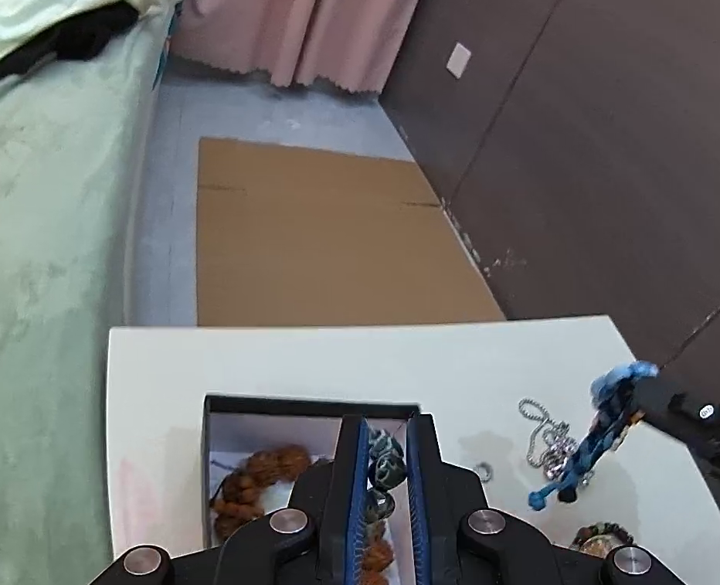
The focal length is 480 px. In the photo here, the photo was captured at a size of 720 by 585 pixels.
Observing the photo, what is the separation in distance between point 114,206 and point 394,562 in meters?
0.346

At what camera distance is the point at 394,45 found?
1507mm

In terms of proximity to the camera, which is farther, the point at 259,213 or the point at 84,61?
the point at 259,213

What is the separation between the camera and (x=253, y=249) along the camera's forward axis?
1.001 m

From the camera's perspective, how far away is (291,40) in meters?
1.379

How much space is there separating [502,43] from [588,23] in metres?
0.297

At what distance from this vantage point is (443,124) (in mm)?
1338

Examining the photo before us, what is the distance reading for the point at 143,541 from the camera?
0.188m

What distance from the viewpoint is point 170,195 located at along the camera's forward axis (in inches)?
40.63

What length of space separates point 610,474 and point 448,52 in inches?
52.47

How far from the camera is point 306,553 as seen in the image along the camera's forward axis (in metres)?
0.074

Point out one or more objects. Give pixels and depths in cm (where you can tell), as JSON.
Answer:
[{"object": "dark-rimmed open box", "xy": [303, 406], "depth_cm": 21.4}, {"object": "brown bead bracelet", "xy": [256, 482]}]

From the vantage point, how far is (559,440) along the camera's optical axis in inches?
12.23

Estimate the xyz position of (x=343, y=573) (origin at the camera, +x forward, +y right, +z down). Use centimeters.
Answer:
(6.9, -0.3, 4.6)

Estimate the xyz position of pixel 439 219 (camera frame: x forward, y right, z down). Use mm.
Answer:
(1288, 217, -200)

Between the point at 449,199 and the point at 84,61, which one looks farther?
the point at 449,199

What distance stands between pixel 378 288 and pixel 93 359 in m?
0.802

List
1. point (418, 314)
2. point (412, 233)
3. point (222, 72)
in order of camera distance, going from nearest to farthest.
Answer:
point (418, 314)
point (412, 233)
point (222, 72)
